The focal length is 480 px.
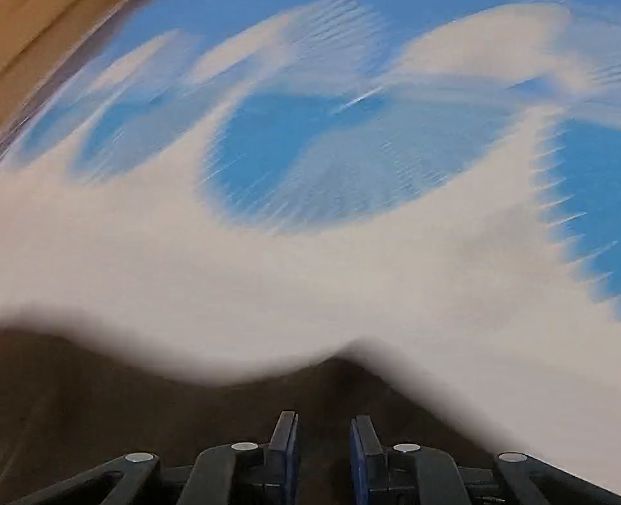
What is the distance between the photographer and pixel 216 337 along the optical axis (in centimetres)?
31.9

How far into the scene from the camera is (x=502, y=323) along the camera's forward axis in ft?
0.788

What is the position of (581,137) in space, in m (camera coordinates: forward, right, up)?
(0.288, 0.183, 0.084)

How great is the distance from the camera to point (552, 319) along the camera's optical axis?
22.9 cm

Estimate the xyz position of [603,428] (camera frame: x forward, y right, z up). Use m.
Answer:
(0.185, 0.138, -0.079)

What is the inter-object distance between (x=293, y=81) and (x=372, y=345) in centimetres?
31.0

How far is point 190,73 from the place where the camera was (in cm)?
60.8

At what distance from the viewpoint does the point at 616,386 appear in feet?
0.635

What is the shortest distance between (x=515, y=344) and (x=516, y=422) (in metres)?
0.042

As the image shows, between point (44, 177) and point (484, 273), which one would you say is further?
point (44, 177)

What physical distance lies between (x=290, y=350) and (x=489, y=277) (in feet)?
0.412

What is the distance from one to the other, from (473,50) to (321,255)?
0.786 feet

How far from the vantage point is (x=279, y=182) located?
15.16 inches

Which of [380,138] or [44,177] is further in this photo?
[44,177]

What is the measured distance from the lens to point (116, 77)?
75.2 cm

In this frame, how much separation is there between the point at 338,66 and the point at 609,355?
1.196ft

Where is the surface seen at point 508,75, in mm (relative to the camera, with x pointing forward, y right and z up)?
(351, 158, 148)

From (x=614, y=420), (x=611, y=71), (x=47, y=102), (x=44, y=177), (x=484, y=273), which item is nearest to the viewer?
(x=614, y=420)

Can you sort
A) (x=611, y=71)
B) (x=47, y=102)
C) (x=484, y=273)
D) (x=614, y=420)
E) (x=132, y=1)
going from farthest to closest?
(x=132, y=1)
(x=47, y=102)
(x=611, y=71)
(x=484, y=273)
(x=614, y=420)

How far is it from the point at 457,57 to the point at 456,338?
269mm

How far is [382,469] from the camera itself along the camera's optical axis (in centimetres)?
9.1

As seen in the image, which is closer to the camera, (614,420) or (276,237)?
(614,420)

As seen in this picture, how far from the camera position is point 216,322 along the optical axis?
12.88 inches
